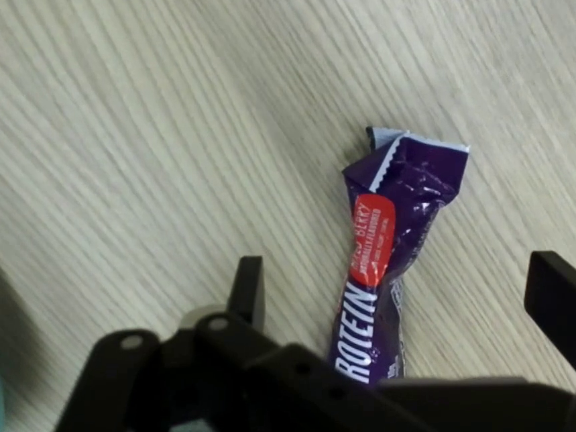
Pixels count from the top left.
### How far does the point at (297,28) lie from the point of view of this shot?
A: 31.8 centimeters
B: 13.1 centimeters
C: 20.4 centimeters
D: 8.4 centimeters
C

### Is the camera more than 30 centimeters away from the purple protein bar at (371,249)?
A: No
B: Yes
A

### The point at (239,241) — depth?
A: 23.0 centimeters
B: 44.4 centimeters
A

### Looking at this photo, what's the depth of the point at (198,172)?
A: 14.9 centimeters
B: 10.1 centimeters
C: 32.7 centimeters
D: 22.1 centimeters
D

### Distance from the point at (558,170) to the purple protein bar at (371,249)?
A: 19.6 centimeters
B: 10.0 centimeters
B

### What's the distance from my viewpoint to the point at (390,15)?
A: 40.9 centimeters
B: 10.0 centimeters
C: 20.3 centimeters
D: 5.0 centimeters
C

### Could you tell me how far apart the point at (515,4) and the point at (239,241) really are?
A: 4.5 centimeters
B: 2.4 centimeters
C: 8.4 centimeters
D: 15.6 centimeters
D

